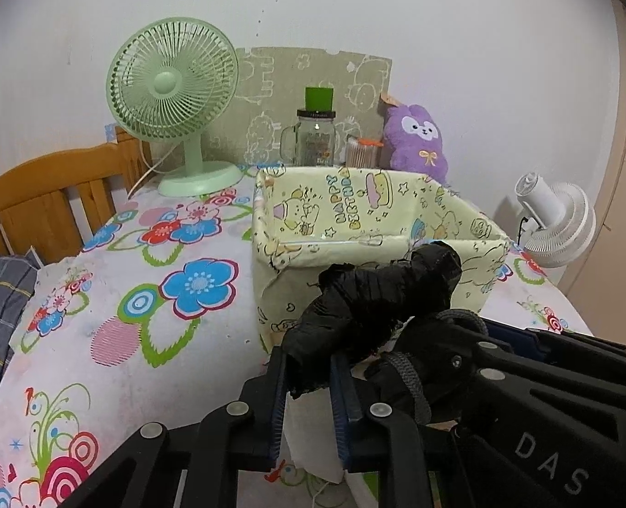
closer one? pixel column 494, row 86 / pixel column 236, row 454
Pixel column 236, row 454.
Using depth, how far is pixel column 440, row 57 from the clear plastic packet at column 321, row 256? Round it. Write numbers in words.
No clear plastic packet in view.
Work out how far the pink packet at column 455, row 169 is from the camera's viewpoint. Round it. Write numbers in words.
Not in frame.
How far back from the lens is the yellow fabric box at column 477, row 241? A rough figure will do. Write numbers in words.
One hundred seventy-six millimetres.
